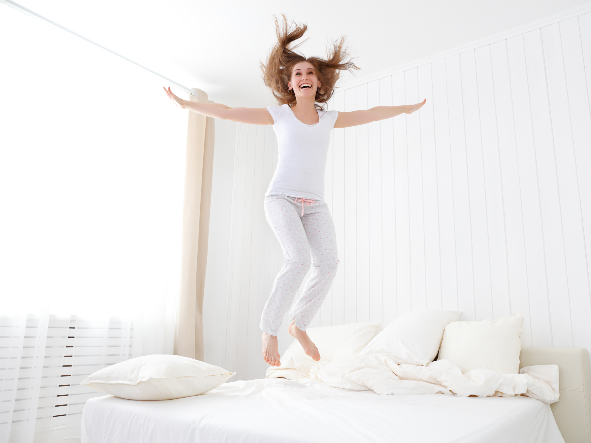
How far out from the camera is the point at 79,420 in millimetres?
2650

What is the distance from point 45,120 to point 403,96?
8.03 feet

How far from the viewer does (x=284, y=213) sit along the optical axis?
1903 millimetres

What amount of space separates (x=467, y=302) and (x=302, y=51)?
210cm

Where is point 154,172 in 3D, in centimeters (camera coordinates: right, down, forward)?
(-107, -37, 333)

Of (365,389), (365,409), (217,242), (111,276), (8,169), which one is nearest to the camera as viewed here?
(365,409)

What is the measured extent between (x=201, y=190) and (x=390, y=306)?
68.5 inches

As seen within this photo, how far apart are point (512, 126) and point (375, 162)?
3.12ft

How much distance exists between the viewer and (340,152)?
11.6ft

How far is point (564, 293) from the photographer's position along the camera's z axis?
2458 millimetres

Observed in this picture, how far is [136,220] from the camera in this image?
316 centimetres

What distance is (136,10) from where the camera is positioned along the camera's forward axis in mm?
2819

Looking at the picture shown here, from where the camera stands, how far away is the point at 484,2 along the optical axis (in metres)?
2.68

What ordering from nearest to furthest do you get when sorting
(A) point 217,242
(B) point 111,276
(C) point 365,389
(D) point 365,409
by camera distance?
(D) point 365,409, (C) point 365,389, (B) point 111,276, (A) point 217,242

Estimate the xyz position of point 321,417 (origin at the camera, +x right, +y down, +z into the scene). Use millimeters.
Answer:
(85, 646, 1444)

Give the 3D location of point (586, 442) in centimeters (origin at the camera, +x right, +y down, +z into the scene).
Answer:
(138, 105, 209)

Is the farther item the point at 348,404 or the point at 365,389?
the point at 365,389

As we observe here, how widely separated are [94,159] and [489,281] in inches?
106

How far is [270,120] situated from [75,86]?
1651 mm

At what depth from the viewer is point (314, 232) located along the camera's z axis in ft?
6.63

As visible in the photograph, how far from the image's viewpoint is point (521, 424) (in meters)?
1.65

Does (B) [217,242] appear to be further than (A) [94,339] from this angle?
Yes

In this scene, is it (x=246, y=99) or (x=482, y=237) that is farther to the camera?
(x=246, y=99)
